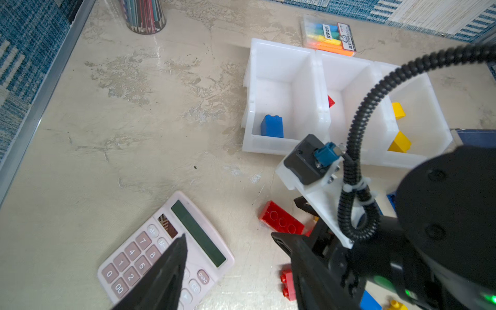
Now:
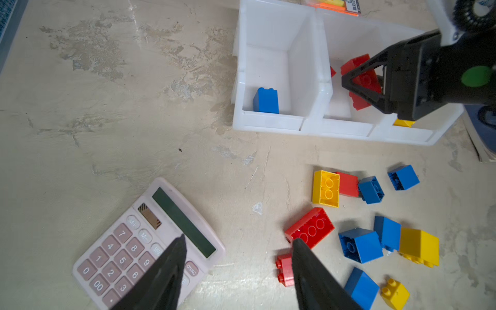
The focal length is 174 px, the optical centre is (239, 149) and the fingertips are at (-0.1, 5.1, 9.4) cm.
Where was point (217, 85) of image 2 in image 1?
[229, 111]
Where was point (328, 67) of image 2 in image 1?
[327, 99]
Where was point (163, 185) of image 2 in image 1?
[181, 198]
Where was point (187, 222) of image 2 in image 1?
[201, 232]
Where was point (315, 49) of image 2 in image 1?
[314, 84]
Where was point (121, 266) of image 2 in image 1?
[140, 271]
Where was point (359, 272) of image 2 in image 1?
[362, 290]
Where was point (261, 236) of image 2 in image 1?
[267, 251]
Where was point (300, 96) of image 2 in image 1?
[302, 123]
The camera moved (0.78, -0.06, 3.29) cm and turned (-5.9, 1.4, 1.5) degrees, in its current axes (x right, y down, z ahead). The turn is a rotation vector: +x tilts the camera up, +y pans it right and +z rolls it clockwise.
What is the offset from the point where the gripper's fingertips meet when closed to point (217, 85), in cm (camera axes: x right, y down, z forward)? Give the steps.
In image 1: (229, 111)
Lens distortion: small
With the camera's turn undone = (229, 111) rotated by (5.9, -1.4, -1.5) degrees = (223, 92)
Shift in y = 92 − 85 = 7 px, too small to triangulate
Depth ≈ 30.1 cm
Right of the camera ≈ -3.8 cm
Down from the camera ≈ -10.4 cm
From the fingertips = (right, down, depth) − fingertips = (-3.8, -10.4, 30.1) − (-0.1, 5.1, 9.4) = (-3.7, -15.5, 20.7) cm
Would closing now pinch that exact spot? no
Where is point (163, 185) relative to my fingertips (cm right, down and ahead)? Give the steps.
In image 1: (181, 198)
Lens distortion: small
With the camera's turn undone = (181, 198) rotated by (5.9, -1.4, -1.5) degrees = (179, 181)
Shift in x = 179 − 163 = 16 px
Pixels from centre = 179 − 239 = -60 px
Depth = (focal length × move right − pixels from centre × move ahead) / shift = (174 × 0.78 − (-60) × 3.29) / 16 = (135.72 − (-197.4)) / 16 = 333.12 / 16 = 20.8 cm
Right of the camera ≈ -9.1 cm
Down from the camera ≈ 4.0 cm
From the fingertips = (right, down, depth) − fingertips = (-9.1, 4.0, 20.8) − (-0.1, 5.1, 9.4) = (-9.0, -1.1, 11.4) cm
Would closing now pinch that exact spot? no
